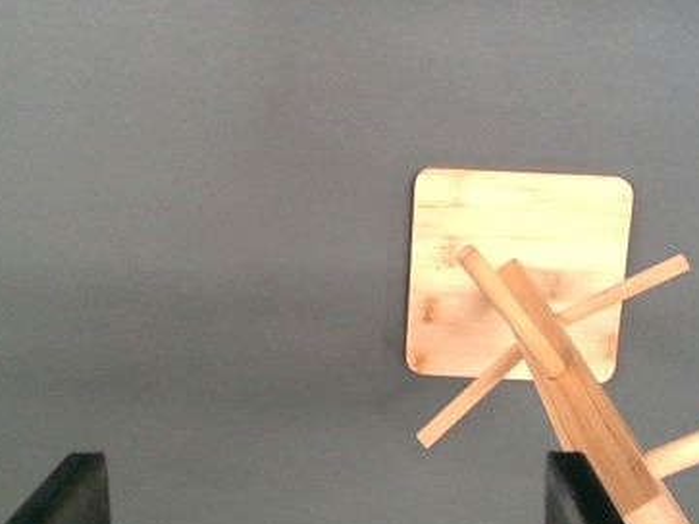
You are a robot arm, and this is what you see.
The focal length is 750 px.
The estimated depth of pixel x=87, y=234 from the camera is 23 inches.
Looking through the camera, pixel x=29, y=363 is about 24 inches away.
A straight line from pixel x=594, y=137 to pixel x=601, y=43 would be 3 inches long.
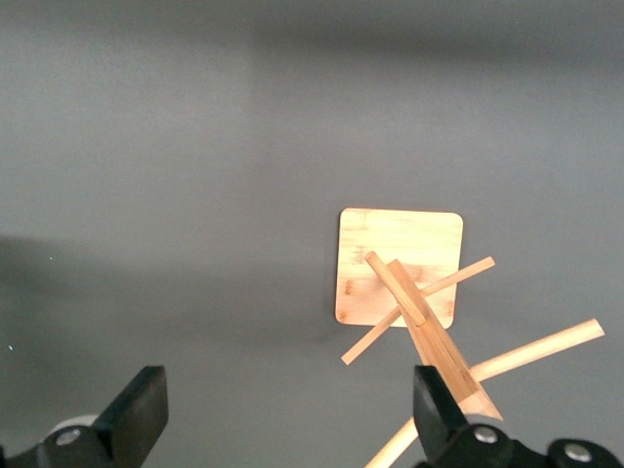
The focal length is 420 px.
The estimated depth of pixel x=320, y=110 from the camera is 22 inches.
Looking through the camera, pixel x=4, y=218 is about 23 inches away.
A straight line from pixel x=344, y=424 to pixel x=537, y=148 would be 19 inches long.
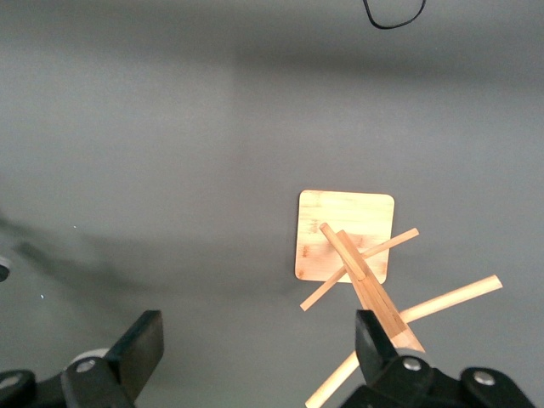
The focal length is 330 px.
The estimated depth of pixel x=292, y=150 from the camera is 22 inches.
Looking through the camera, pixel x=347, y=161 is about 22 inches away.
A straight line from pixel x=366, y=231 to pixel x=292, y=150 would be 8 inches long.
